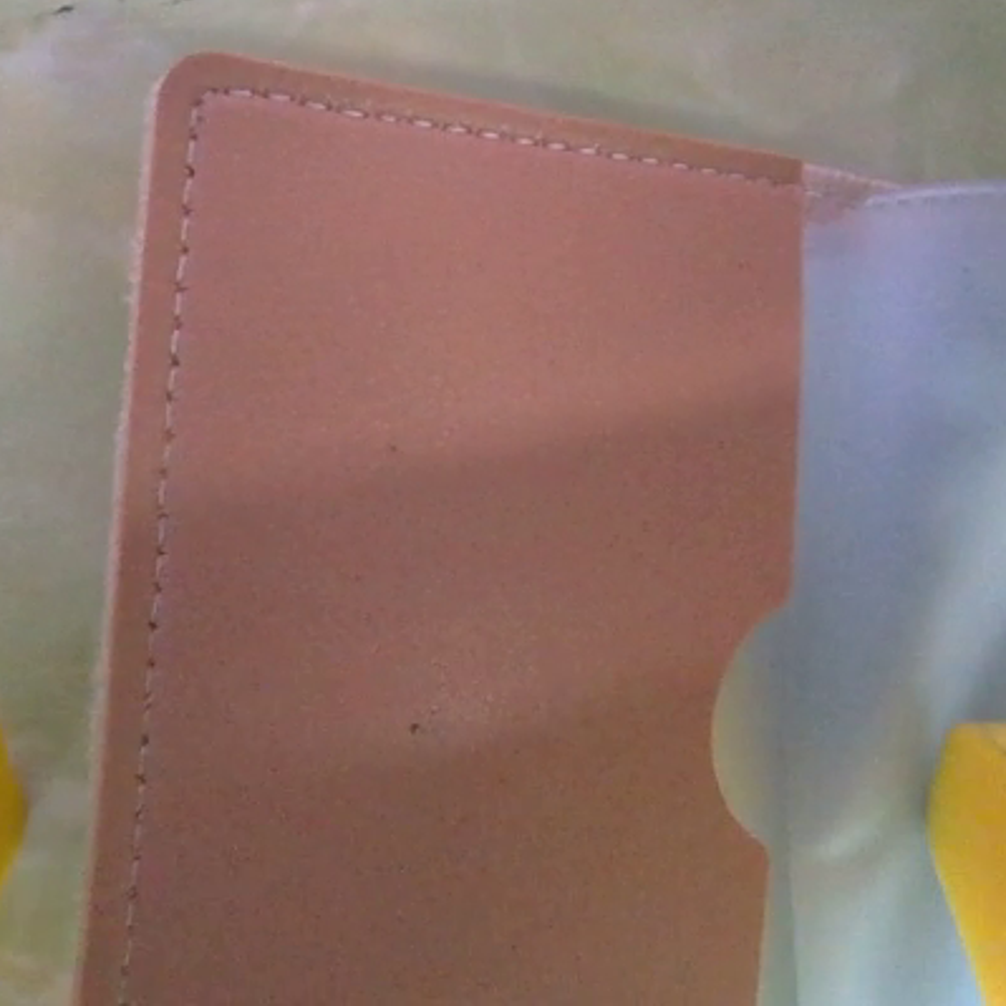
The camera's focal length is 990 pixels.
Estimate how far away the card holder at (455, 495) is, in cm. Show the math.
True size ≈ 6.2 cm
Edge pixels: (113, 527), (787, 579)
Apparent size = √((787 − 113)² + (579 − 527)²) = 676 px
Depth = focal length × true size ÷ apparent size = 990 × 6.2 ÷ 676 = 9.1 cm
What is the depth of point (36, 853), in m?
0.09
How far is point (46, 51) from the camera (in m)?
0.10
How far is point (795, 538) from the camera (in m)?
0.10
